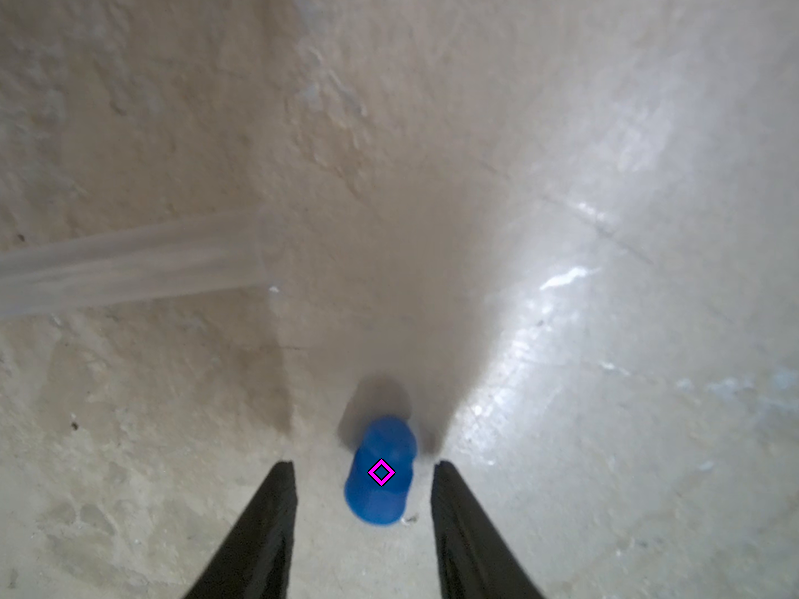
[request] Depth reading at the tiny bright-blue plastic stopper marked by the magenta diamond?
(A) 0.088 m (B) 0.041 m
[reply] (A)
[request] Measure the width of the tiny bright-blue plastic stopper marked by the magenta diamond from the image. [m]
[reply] 0.015 m
